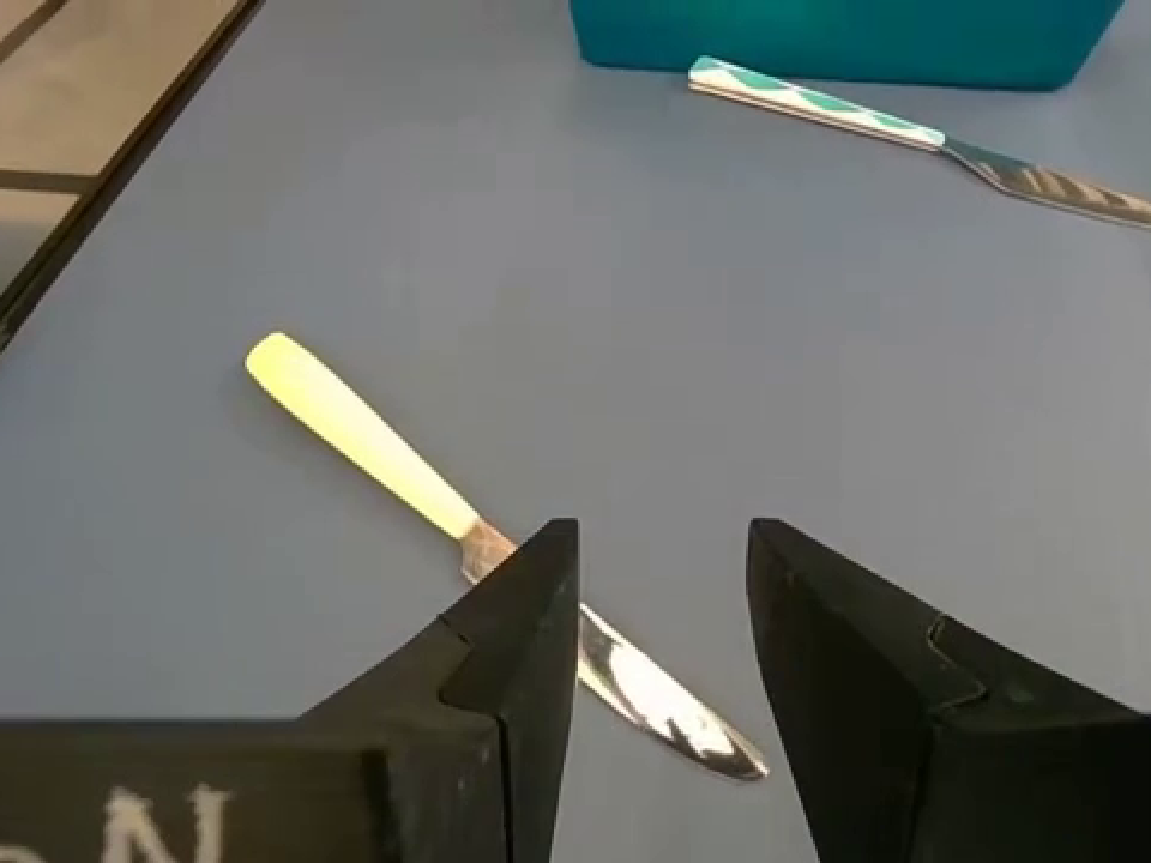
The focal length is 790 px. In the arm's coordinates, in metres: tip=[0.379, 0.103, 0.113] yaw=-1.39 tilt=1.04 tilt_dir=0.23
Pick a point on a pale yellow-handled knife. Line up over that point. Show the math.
Pale yellow-handled knife: at (624, 679)
Where the gripper would land: (686, 787)
Gap right in the image ≈ -0.015 m
Gap up in the image ≈ 0.028 m
Image right, in the arm's axes = (cos(yaw), sin(yaw)) = (cos(-1.39), sin(-1.39)) = (0.180, -0.984)
Image up, in the arm's axes = (-sin(yaw), cos(yaw)) = (0.984, 0.180)
Move = gap right · image right + gap up · image up = -0.015 · (0.180, -0.984) + 0.028 · (0.984, 0.180) = (0.025, 0.020) m
Goal = tip + move = (0.379, 0.103) + (0.025, 0.020) = (0.404, 0.123) m
Length of the move = √(0.025² + 0.020²) = 0.032 m
Lined up to begin with (within 0.02 m)? 0.032 ≥ 0.02, so no
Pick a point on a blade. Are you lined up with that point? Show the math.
Blade: at (1029, 180)
Where the gripper would land: (686, 787)
Gap right in the image ≈ 0.157 m
Gap up in the image ≈ 0.231 m
Image right, in the arm's axes = (cos(yaw), sin(yaw)) = (cos(-1.39), sin(-1.39)) = (0.180, -0.984)
Image up, in the arm's axes = (-sin(yaw), cos(yaw)) = (0.984, 0.180)
Move = gap right · image right + gap up · image up = 0.157 · (0.180, -0.984) + 0.231 · (0.984, 0.180) = (0.256, -0.113) m
Goal = tip + move = (0.379, 0.103) + (0.256, -0.113) = (0.635, -0.010) m
Length of the move = √(0.256² + (-0.113)²) = 0.280 m
Lined up (within 0.02 m)? 0.280 ≥ 0.02, so no
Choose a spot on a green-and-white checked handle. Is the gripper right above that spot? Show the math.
Green-and-white checked handle: at (715, 75)
Where the gripper would land: (686, 787)
Gap right in the image ≈ 0.034 m
Gap up in the image ≈ 0.306 m
Image right, in the arm's axes = (cos(yaw), sin(yaw)) = (cos(-1.39), sin(-1.39)) = (0.180, -0.984)
Image up, in the arm's axes = (-sin(yaw), cos(yaw)) = (0.984, 0.180)
Move = gap right · image right + gap up · image up = 0.034 · (0.180, -0.984) + 0.306 · (0.984, 0.180) = (0.307, 0.022) m
Goal = tip + move = (0.379, 0.103) + (0.307, 0.022) = (0.686, 0.125) m
Length of the move = √(0.307² + 0.022²) = 0.308 m
Lined up (within 0.02 m)? 0.308 ≥ 0.02, so no
